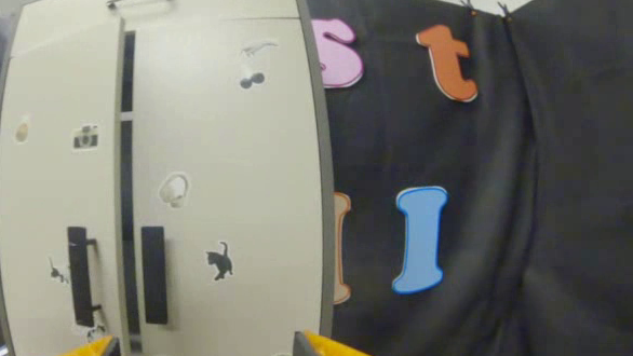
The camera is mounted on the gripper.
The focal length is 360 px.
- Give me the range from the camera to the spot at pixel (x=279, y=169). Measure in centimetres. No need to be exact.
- About 46 centimetres
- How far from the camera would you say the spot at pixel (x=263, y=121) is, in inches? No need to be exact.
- About 18 inches
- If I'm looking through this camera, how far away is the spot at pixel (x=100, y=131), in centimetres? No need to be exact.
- About 30 centimetres
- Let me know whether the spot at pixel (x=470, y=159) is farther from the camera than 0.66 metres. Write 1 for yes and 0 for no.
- 1
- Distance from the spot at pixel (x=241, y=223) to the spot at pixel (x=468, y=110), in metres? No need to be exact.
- About 0.82 metres
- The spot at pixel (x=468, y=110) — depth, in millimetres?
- About 959 millimetres
